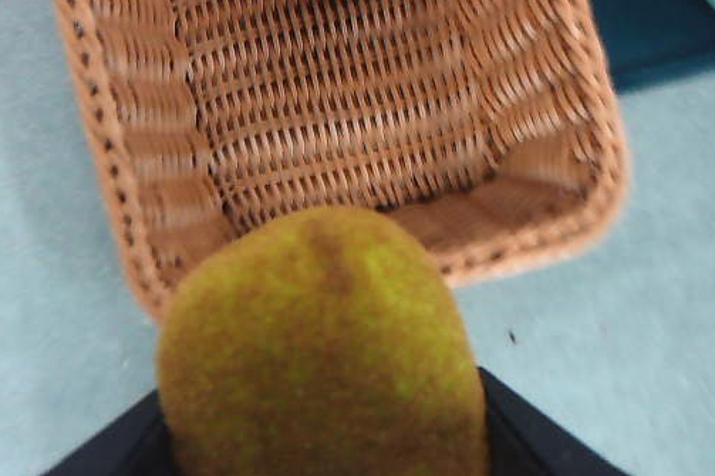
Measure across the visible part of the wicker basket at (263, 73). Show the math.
True span ≈ 19.9 cm
Opposite edges: (79, 106), (601, 47)
Span in pixels = sqrt((601 - 79)^2 + (106 - 47)^2) = 525 px
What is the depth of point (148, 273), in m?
0.24
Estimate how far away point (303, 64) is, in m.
0.30
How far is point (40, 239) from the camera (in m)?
0.31
